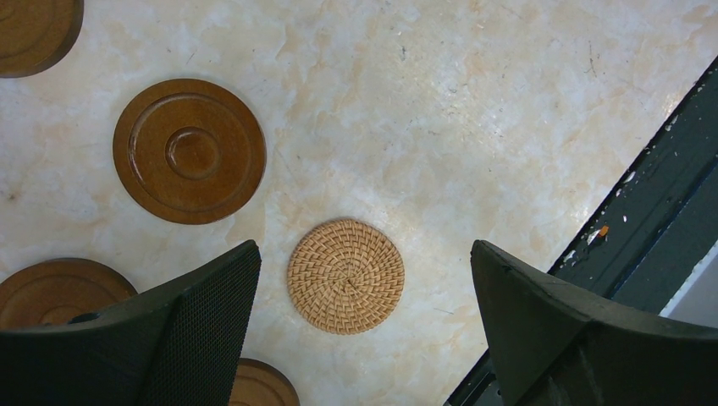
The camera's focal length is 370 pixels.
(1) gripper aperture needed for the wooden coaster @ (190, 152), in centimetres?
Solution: 11 cm
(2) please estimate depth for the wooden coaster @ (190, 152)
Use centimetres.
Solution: 28 cm
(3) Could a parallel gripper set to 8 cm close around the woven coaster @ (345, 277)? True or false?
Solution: false
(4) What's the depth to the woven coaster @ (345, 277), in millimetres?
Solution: 308 mm
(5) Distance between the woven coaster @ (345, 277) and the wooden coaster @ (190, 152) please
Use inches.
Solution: 6 in
